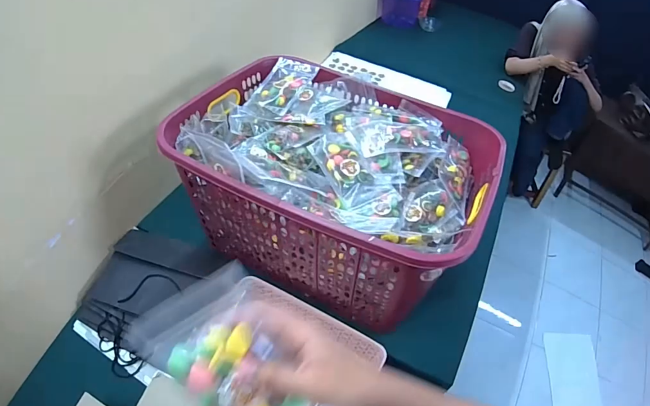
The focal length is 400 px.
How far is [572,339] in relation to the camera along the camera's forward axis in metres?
1.661

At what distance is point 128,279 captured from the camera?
791 mm

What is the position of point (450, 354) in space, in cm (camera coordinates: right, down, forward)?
(25.6, 29.4, 72.0)

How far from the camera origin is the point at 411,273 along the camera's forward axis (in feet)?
1.970

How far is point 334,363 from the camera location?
0.310 metres

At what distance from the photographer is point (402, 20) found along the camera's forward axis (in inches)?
76.85

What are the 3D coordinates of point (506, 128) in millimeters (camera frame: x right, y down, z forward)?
(706, -309, 1410)

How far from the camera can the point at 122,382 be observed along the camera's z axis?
672 mm

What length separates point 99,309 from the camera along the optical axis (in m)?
0.751

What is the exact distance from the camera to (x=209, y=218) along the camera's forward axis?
0.733 m

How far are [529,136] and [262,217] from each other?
1.983 meters

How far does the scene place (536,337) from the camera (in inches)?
66.32

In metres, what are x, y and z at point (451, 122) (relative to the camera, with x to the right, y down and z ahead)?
(0.271, -0.179, 0.811)
